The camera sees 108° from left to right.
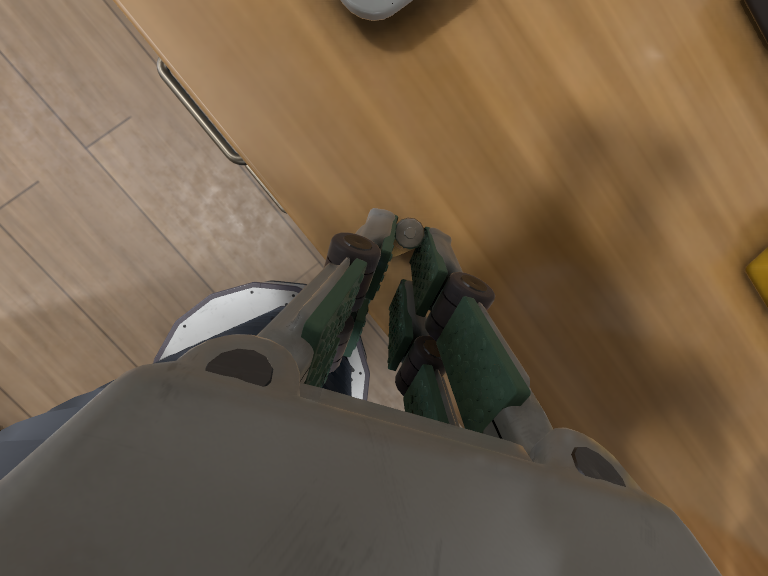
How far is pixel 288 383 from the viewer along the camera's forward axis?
3.9 centimetres

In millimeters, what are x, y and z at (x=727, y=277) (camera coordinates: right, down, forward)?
(252, -8, 207)

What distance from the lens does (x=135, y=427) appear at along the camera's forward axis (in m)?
0.027

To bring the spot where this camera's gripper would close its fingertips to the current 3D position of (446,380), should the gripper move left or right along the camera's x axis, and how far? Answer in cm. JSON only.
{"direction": "right", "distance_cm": 3.7}

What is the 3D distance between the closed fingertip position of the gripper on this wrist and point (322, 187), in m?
0.080

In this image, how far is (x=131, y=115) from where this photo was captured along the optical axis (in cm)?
95.1

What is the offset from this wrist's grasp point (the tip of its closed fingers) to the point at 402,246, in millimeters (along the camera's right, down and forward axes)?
(5, -16, -3)

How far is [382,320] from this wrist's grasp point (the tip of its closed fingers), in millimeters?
53

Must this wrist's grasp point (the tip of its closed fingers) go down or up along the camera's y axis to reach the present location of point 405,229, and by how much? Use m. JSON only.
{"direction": "up", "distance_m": 0.023}

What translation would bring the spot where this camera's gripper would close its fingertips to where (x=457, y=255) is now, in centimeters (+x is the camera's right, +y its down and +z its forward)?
(4.3, -1.8, 5.1)

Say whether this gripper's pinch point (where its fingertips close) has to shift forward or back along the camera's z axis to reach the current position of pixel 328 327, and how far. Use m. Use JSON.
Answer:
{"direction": "back", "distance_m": 0.075}

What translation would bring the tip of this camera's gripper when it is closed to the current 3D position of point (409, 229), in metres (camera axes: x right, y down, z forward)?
(0.008, -0.023, -0.005)

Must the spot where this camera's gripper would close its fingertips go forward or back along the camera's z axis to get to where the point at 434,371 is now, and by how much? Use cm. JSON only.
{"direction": "back", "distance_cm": 3.0}

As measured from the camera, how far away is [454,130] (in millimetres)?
177

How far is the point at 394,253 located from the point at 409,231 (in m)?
0.031

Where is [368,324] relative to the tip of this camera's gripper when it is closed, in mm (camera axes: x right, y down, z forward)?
(-63, 143, 953)

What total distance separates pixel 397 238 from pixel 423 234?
1.2 centimetres

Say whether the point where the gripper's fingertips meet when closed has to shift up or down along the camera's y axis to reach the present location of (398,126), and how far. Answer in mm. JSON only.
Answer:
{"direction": "up", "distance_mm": 96}

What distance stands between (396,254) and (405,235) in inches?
1.35

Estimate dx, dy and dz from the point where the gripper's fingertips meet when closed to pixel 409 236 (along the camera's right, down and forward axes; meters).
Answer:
(0.008, -0.020, -0.005)
